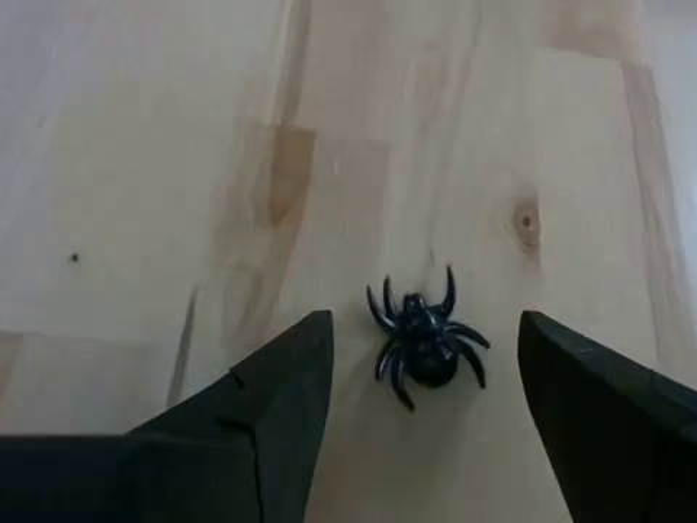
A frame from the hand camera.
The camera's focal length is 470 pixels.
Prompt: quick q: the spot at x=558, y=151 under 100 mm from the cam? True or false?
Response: False.

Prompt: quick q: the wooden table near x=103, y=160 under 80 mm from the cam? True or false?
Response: False.

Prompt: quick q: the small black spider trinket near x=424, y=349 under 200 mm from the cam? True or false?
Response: True.

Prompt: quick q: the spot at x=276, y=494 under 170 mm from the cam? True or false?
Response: True.

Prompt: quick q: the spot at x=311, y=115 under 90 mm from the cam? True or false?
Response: False.

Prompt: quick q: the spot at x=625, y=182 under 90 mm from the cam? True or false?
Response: False.

